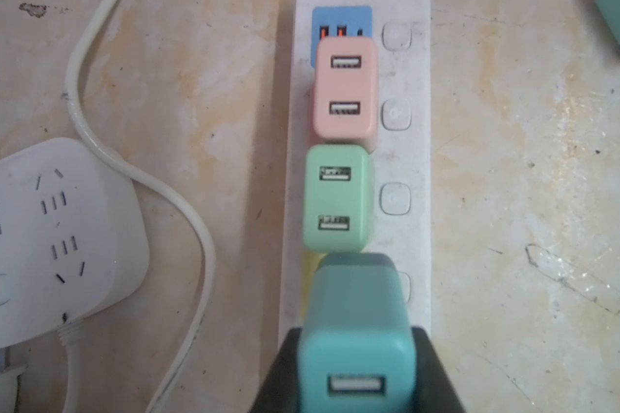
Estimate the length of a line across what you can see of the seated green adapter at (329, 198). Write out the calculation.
True span ≈ 2.7 cm
Opposite edges: (303, 197), (373, 200)
Apparent span = √((373 − 303)² + (200 − 197)²) = 70 px
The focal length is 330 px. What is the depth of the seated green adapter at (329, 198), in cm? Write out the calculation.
Distance from the camera = focal length × true span ÷ apparent span = 330 × 2.7 ÷ 70 = 12.7 cm
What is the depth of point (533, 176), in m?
0.20
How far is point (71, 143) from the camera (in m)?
0.19
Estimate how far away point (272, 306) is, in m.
0.20
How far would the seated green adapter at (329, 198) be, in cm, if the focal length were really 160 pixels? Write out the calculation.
Distance from the camera = focal length × true span ÷ apparent span = 160 × 2.7 ÷ 70 = 6.2 cm
